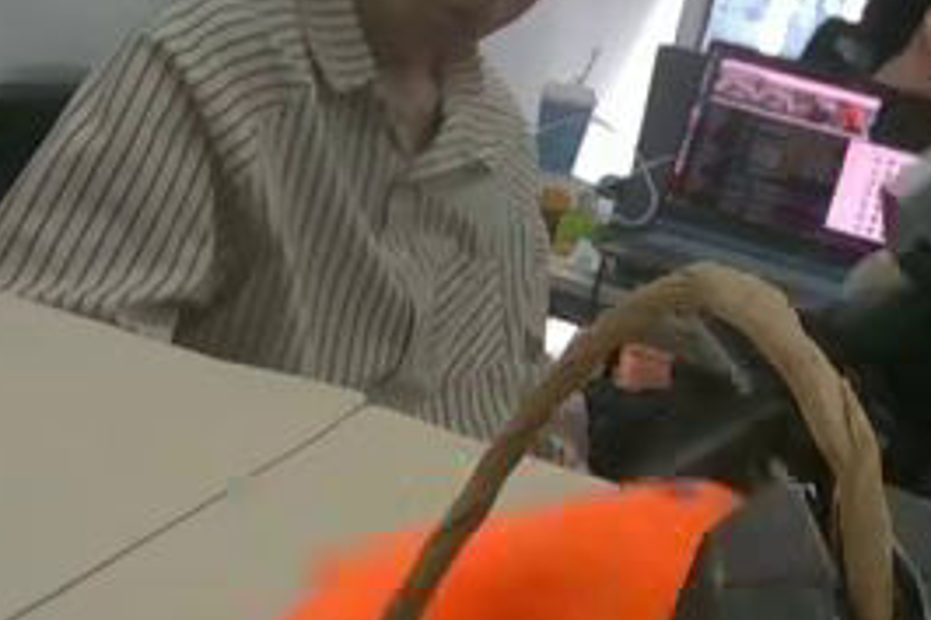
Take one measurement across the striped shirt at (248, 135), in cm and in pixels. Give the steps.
Physical span ~ 35.2 cm
Edge pixels: (85, 85), (543, 226)
Apparent span = sqrt((543 - 85)**2 + (226 - 85)**2) = 479 px
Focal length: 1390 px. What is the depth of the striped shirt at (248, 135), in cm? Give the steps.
Distance from the camera = focal length * physical span / apparent span = 1390 * 35.2 / 479 = 102.1 cm
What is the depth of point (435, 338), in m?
1.017
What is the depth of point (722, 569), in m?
0.075
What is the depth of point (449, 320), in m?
1.030
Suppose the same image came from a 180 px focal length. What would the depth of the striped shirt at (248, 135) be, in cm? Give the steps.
Distance from the camera = focal length * physical span / apparent span = 180 * 35.2 / 479 = 13.2 cm
